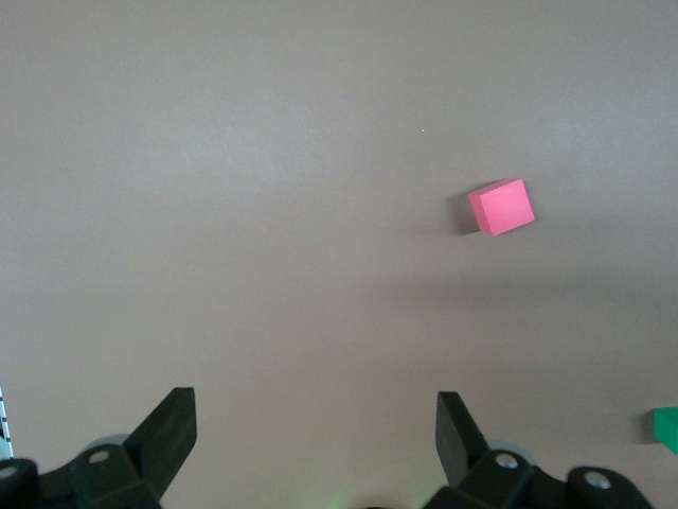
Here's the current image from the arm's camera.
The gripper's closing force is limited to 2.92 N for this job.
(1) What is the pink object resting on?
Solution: It is resting on a plain grey surface.
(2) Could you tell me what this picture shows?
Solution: A robot gripper's two black fingers reach in over a plain grey surface with a couple of brightly coloured blocks lying on it.
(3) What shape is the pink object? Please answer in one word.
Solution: Cube
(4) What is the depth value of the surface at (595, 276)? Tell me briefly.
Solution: That's 616 mm.
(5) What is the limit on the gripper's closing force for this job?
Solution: The closing force is limited to 2.92 N.
